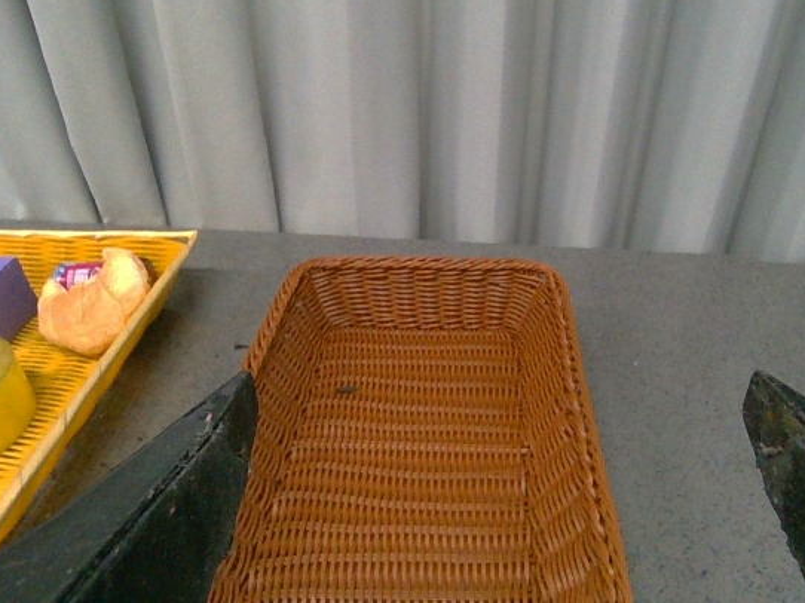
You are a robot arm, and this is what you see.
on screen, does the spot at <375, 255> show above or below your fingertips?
above
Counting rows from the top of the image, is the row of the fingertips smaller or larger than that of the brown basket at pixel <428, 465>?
smaller
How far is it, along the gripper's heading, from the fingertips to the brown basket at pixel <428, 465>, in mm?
206 millimeters
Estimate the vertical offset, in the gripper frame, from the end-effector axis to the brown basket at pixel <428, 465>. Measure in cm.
down by 26.4 centimeters
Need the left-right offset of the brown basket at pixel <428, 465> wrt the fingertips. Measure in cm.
left by 1.7 centimeters
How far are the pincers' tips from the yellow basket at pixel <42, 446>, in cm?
39.4 centimeters
